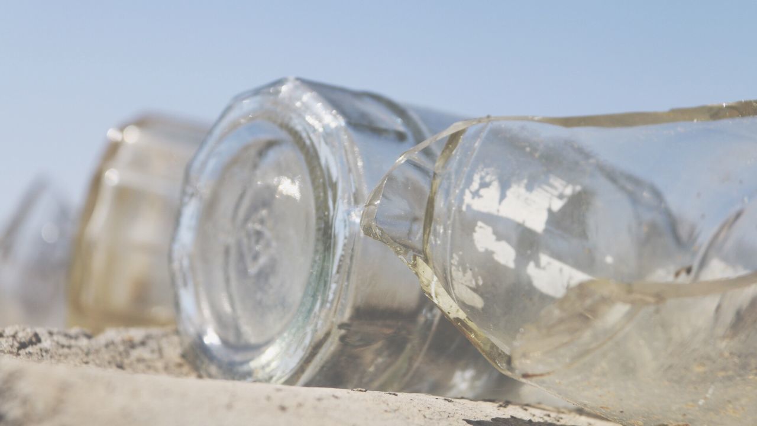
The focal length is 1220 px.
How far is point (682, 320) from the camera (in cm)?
19.6
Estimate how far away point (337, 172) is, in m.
0.24
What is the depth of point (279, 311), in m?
0.26
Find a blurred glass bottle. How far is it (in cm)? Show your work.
Location: (308, 251)
Opposite edges: (238, 97), (375, 388)
Size in pixels = √((375 - 238)² + (388 - 97)²) = 322 px
True size ≈ 6.8 cm
Depth = focal length · true size / size in pixels = 1220 · 6.8 / 322 = 25.8 cm
